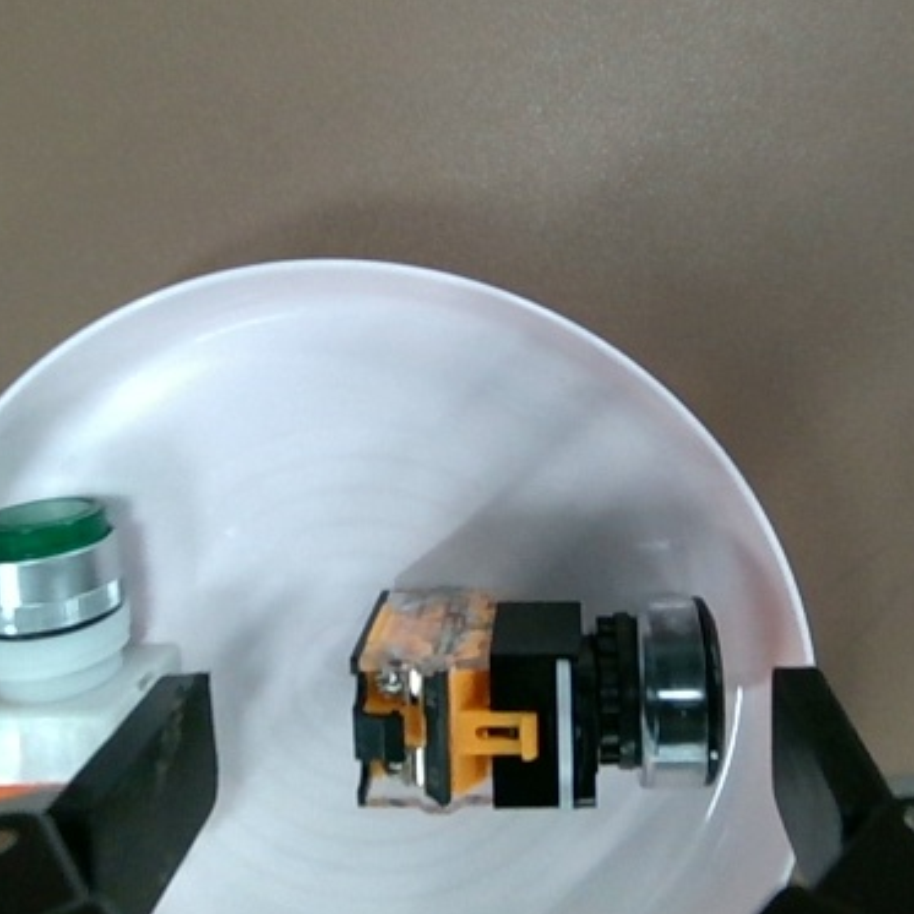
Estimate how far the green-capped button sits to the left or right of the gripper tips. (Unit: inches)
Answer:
left by 3.5 inches
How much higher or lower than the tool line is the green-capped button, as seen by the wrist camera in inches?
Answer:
up by 0.8 inches
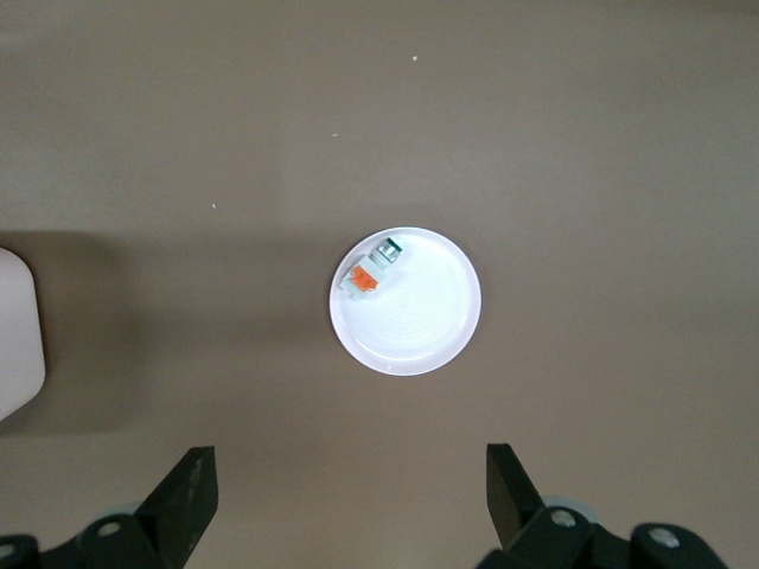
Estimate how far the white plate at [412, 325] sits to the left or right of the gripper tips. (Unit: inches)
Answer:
right by 2.1 inches
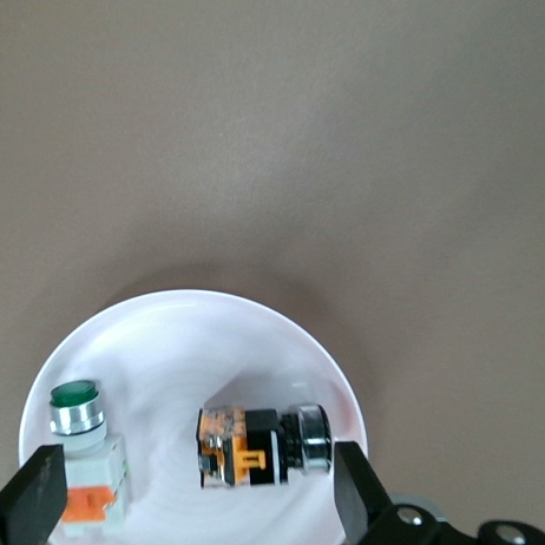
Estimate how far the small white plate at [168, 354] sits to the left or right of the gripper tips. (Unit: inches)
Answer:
left by 0.9 inches
